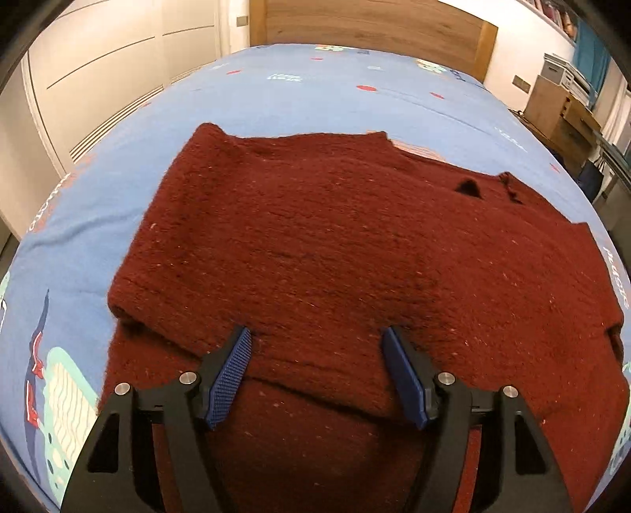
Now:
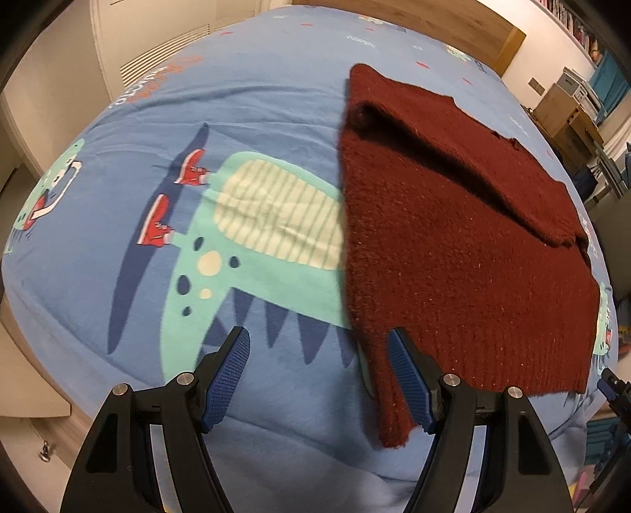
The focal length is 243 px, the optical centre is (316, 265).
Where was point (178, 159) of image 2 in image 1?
[32, 341]
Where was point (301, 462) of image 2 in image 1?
out of view
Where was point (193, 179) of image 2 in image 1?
[39, 370]
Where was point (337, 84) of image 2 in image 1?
hidden
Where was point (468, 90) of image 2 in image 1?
[435, 108]
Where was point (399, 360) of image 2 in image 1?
on the gripper
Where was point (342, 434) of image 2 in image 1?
out of view
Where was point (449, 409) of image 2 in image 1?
on the gripper
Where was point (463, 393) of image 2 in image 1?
on the gripper
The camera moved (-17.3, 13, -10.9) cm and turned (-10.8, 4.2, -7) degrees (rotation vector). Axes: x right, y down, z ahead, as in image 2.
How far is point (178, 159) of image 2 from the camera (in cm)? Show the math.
Match in image 1: (32, 341)
Lens distortion: too large to triangulate
Estimated depth ≈ 19.6 cm
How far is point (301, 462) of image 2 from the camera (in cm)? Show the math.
Match in image 1: out of view, so can't triangulate
Estimated depth ≈ 11.7 cm
